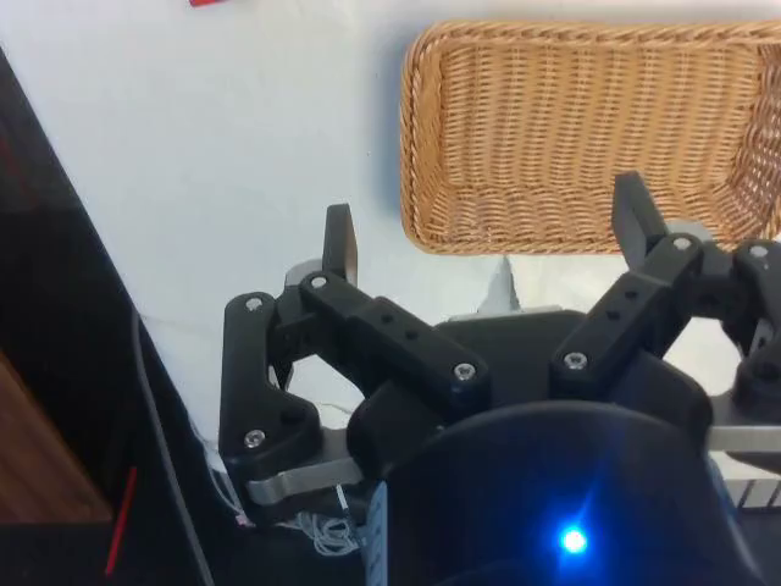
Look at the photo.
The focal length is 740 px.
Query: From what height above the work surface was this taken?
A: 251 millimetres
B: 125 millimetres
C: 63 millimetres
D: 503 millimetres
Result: D
